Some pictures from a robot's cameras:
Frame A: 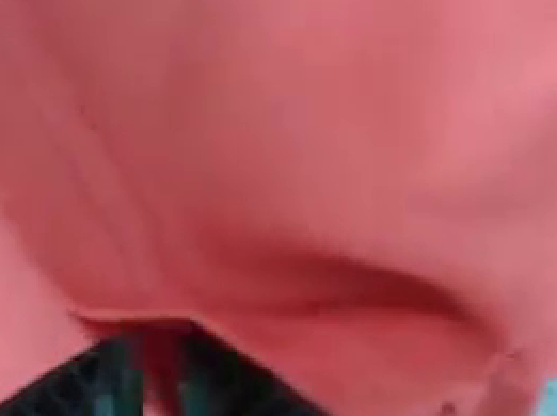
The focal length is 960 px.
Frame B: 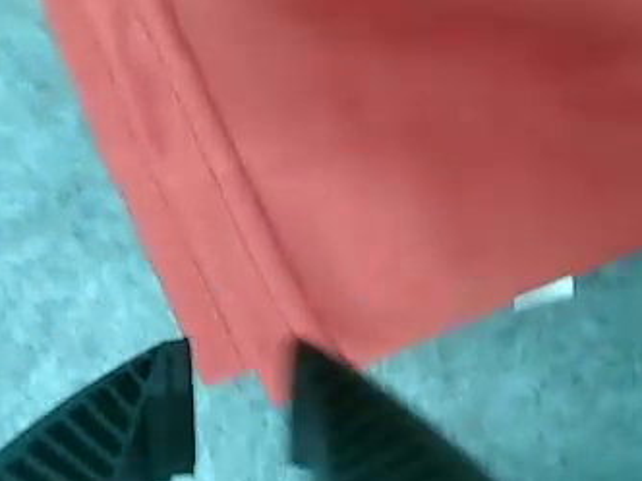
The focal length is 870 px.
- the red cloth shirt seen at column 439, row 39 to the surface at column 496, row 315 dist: 7cm
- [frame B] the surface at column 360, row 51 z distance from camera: 20cm
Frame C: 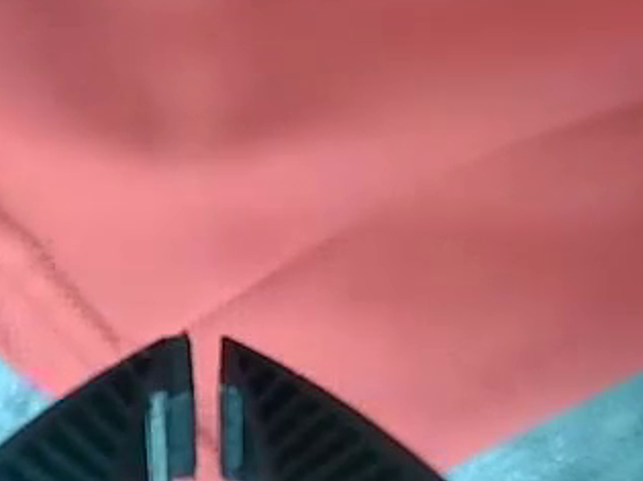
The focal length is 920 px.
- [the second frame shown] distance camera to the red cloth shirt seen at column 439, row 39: 20cm
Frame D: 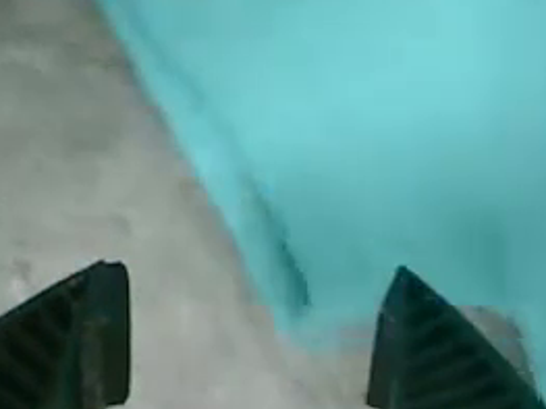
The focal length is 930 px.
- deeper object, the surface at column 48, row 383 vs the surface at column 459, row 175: the surface at column 459, row 175
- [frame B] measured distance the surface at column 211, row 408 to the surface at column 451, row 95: 10cm
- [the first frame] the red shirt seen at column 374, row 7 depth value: 12cm
